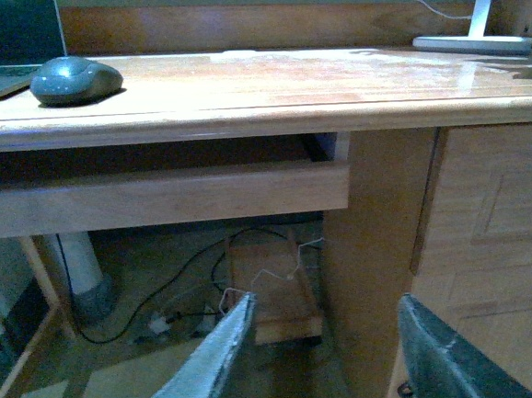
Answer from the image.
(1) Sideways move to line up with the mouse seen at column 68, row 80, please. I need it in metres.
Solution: Left by 0.208 m.
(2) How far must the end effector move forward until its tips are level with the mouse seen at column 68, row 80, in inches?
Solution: 10.4 in.
